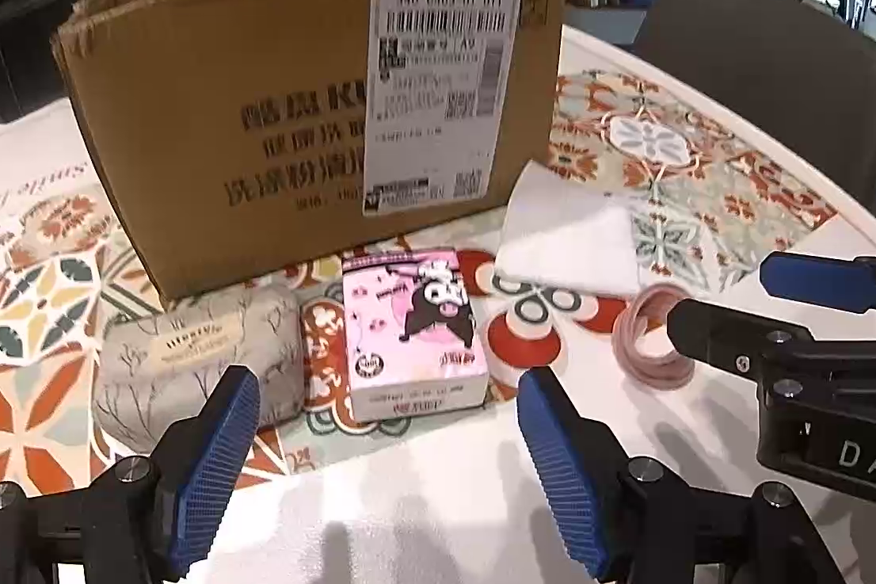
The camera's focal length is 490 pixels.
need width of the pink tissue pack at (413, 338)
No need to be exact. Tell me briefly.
Roughly 50 mm.
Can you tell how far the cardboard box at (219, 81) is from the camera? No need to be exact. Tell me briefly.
It's 177 mm away.
